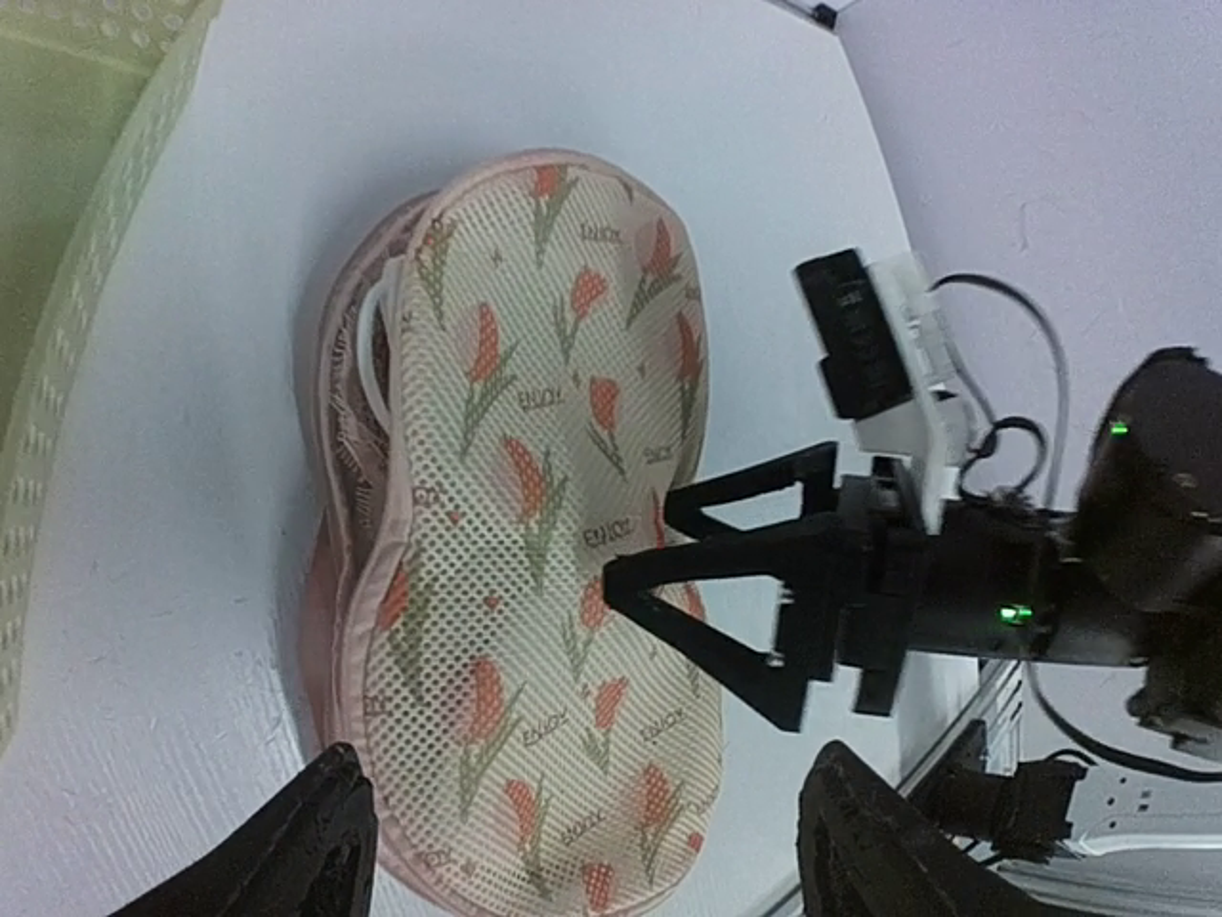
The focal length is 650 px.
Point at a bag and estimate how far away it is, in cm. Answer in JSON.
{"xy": [510, 392], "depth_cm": 22.2}
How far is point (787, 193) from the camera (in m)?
0.449
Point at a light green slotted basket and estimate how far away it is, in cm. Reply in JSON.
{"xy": [96, 71], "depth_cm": 18.5}
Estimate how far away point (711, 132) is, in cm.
40.5
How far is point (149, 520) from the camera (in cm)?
19.7
